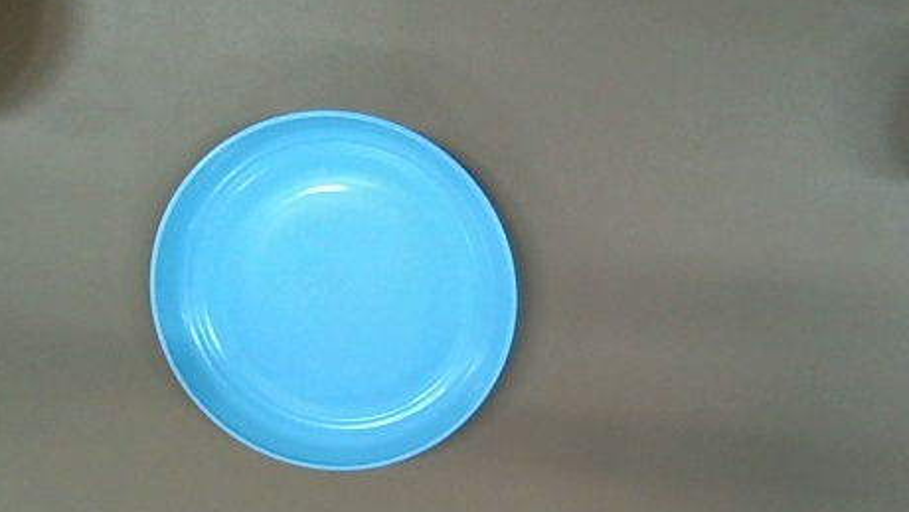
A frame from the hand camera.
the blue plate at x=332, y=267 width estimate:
0.200 m
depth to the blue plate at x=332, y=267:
0.431 m
